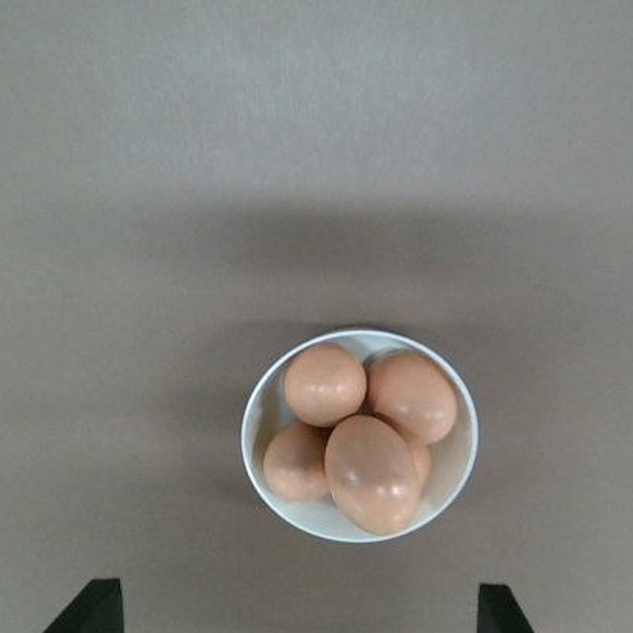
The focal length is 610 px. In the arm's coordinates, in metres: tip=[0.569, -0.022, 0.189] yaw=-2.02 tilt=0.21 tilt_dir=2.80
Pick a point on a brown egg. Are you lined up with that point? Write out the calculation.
Brown egg: pixel (374, 482)
Spot straight below the gripper: (313, 410)
Gap right in the image ≈ 0.029 m
Gap up in the image ≈ -0.029 m
Image right, in the arm's axes = (cos(yaw), sin(yaw)) = (cos(-2.02), sin(-2.02)) = (-0.434, -0.901)
Image up, in the arm's axes = (-sin(yaw), cos(yaw)) = (0.901, -0.434)
Move = gap right · image right + gap up · image up = 0.029 · (-0.434, -0.901) + (-0.029) · (0.901, -0.434) = (-0.039, -0.014) m
Target = tip + move = (0.569, -0.022) + (-0.039, -0.014) = (0.530, -0.036) m
Distance to move = √((-0.039)² + (-0.014)²) = 0.041 m
Lined up (within 0.02 m)? 0.041 ≥ 0.02, so no
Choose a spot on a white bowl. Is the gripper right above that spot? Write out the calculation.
White bowl: pixel (318, 518)
Spot straight below the gripper: (313, 410)
Gap right in the image ≈ 0.001 m
Gap up in the image ≈ -0.068 m
Image right, in the arm's axes = (cos(yaw), sin(yaw)) = (cos(-2.02), sin(-2.02)) = (-0.434, -0.901)
Image up, in the arm's axes = (-sin(yaw), cos(yaw)) = (0.901, -0.434)
Move = gap right · image right + gap up · image up = 0.001 · (-0.434, -0.901) + (-0.068) · (0.901, -0.434) = (-0.062, 0.029) m
Target = tip + move = (0.569, -0.022) + (-0.062, 0.029) = (0.507, 0.007) m
Distance to move = √((-0.062)² + 0.029²) = 0.068 m
Lined up (within 0.02 m)? 0.068 ≥ 0.02, so no
